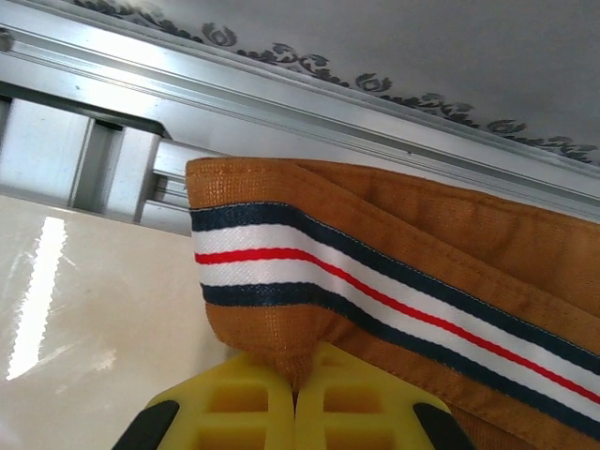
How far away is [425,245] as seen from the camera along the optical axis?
0.124 m

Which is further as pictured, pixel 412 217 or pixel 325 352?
pixel 412 217

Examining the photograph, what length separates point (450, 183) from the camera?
161mm

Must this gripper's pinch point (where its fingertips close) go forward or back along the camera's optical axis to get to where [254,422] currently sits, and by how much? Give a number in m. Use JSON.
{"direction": "back", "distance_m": 0.034}

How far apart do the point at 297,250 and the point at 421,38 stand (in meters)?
0.073

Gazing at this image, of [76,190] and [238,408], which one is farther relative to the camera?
[76,190]

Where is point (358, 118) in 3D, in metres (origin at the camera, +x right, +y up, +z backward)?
(0.026, 0.045, -0.150)

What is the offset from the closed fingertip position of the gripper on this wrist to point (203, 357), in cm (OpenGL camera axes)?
(-2.4, 0.1, -0.2)

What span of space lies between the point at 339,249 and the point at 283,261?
0.030 meters

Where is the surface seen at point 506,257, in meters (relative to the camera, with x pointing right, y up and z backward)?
(0.082, -0.011, -0.141)

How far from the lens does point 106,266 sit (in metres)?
0.092

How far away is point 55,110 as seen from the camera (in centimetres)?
10.4

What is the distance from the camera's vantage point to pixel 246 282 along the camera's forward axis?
0.263ft

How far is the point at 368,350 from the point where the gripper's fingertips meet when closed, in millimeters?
33

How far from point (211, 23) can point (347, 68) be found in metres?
0.049

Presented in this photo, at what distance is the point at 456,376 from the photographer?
4.86 inches

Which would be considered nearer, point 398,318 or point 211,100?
point 398,318

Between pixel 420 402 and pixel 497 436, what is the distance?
90 mm

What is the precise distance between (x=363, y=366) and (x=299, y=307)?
1.8cm

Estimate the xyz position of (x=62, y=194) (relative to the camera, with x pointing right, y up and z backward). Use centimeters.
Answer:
(-6.5, 1.0, -10.3)

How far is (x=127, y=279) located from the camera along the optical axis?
0.305ft

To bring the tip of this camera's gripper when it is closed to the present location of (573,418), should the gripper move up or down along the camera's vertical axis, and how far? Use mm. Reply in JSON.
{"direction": "down", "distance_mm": 34}

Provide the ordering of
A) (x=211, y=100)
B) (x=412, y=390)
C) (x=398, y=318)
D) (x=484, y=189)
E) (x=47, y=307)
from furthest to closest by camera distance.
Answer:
(x=484, y=189)
(x=211, y=100)
(x=398, y=318)
(x=47, y=307)
(x=412, y=390)

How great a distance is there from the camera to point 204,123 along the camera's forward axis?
0.140 metres

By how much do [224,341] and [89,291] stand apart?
3.8cm

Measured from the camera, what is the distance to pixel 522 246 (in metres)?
0.142

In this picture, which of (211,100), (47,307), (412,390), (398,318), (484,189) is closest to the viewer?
(412,390)
